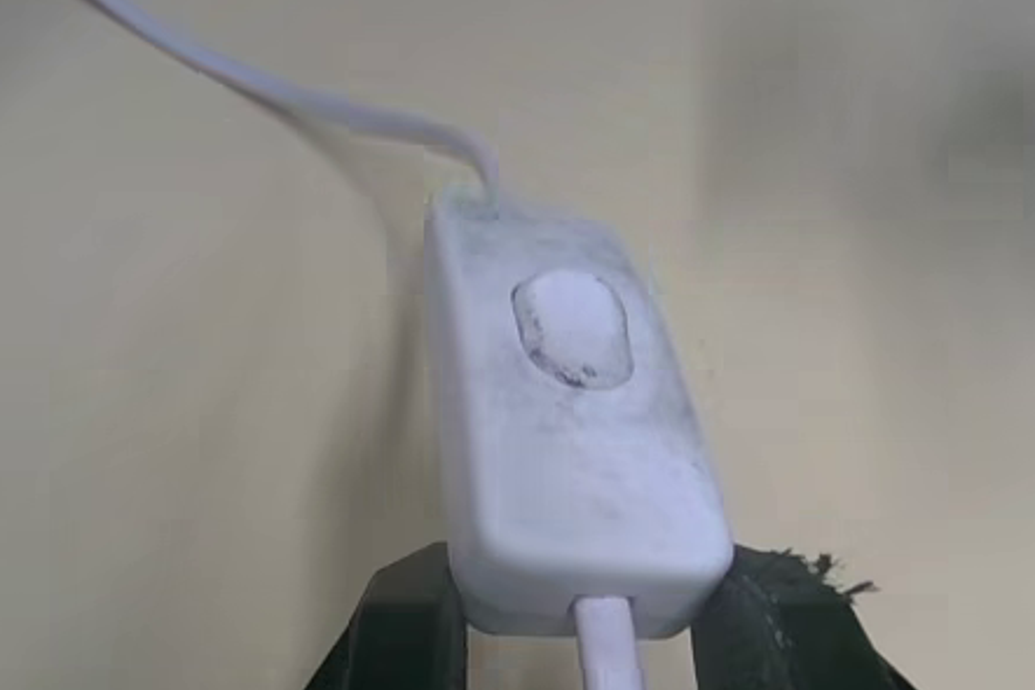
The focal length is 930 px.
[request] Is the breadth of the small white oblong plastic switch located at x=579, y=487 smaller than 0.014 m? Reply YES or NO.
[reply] NO.
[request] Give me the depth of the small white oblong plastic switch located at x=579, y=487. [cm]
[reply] 9
